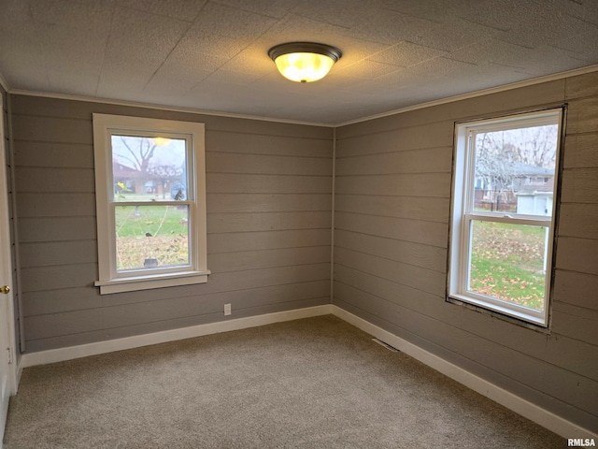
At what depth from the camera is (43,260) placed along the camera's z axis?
3223mm

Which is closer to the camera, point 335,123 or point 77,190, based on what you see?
point 77,190

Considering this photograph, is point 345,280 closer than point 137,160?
No

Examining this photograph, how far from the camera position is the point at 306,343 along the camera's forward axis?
12.4 feet

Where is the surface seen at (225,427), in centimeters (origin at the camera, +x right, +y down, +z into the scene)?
(-46, 128, 248)

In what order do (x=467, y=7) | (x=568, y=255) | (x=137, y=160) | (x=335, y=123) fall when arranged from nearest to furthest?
(x=467, y=7) < (x=568, y=255) < (x=137, y=160) < (x=335, y=123)

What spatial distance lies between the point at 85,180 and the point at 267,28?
2.35m

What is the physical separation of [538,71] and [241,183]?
266cm

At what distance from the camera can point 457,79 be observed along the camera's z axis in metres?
2.52

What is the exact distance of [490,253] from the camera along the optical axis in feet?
9.73

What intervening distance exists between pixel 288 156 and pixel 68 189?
2.09 meters

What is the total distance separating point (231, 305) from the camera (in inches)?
161

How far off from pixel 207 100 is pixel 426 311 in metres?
2.58

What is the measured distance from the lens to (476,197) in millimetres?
3035

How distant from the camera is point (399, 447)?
2.32 metres

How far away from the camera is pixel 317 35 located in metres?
1.79

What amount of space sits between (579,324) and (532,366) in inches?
17.9

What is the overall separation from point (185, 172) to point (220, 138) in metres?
0.47

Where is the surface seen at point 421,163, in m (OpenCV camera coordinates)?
(1.05, -0.52, 3.34)

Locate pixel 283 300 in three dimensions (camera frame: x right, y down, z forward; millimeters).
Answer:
(-172, 852, 4383)

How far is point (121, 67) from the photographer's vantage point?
2354mm

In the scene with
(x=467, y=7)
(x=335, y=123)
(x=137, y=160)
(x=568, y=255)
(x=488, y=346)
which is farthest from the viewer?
(x=335, y=123)

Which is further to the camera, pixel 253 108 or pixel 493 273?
pixel 253 108
